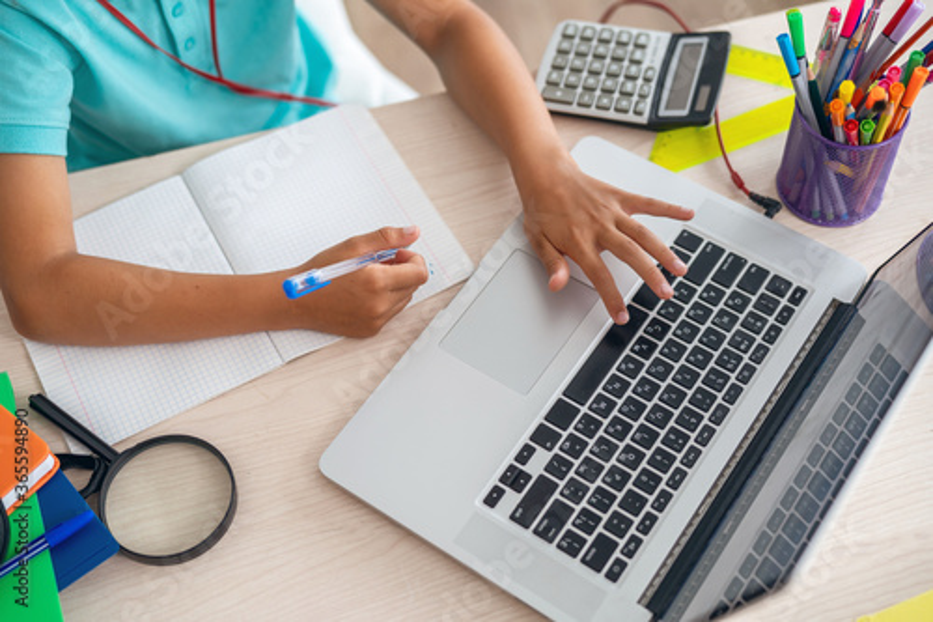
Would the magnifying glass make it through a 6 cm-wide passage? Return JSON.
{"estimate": false}

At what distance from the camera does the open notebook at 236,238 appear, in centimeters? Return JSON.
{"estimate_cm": 100}

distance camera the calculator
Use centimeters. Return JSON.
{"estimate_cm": 104}

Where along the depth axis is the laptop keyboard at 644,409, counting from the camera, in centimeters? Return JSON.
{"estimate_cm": 90}

